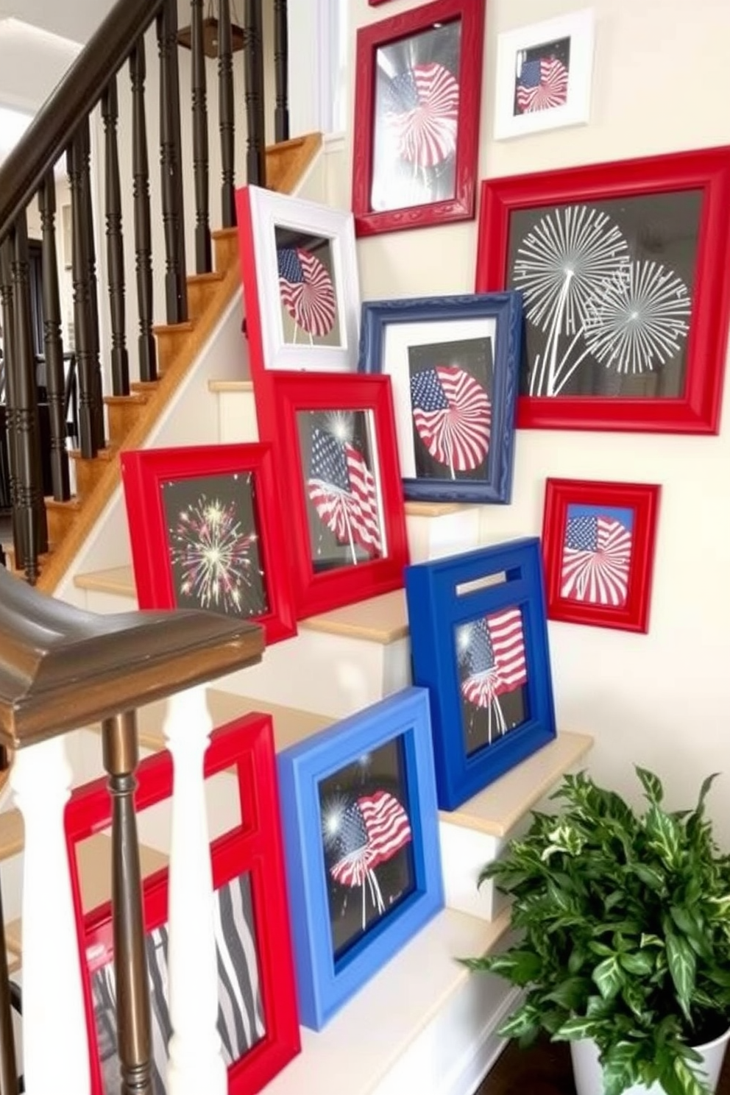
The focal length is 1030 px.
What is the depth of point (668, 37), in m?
1.23
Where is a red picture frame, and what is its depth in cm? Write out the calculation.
Location: (347, 502)
Opposite edges: (330, 377), (349, 603)
Apparent span = sqrt((349 - 330)^2 + (603 - 377)^2) = 227 px
Actual span ≈ 28.5 cm
Depth = focal length * actual span / apparent span = 1030 * 28.5 / 227 = 129.3 cm
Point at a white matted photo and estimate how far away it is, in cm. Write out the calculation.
Location: (299, 282)
Opposite edges: (281, 195), (316, 370)
Apparent span = sqrt((316 - 281)^2 + (370 - 195)^2) = 178 px
Actual span ≈ 24.0 cm
Depth = focal length * actual span / apparent span = 1030 * 24.0 / 178 = 138.9 cm
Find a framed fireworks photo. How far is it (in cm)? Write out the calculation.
Location: (359, 845)
Opposite edges: (316, 1029), (382, 701)
Apparent span = sqrt((382 - 316)^2 + (1029 - 701)^2) = 335 px
Actual span ≈ 34.0 cm
Depth = focal length * actual span / apparent span = 1030 * 34.0 / 335 = 104.5 cm
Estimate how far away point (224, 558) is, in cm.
117.9
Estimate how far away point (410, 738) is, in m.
1.11
